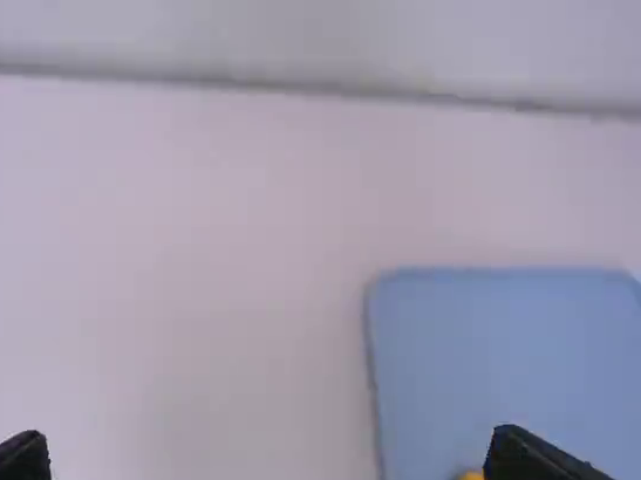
Please say distance from gripper finger tip until the blue tray seen at (478, 350). (Unit: m)
0.318
